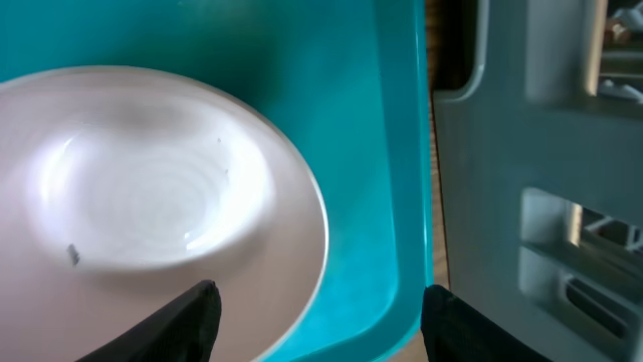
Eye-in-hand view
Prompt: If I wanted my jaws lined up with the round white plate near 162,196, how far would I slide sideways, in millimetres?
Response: left by 69 mm

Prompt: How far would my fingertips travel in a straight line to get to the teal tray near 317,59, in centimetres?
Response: about 9.8 cm

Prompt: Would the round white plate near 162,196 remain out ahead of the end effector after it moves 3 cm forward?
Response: yes

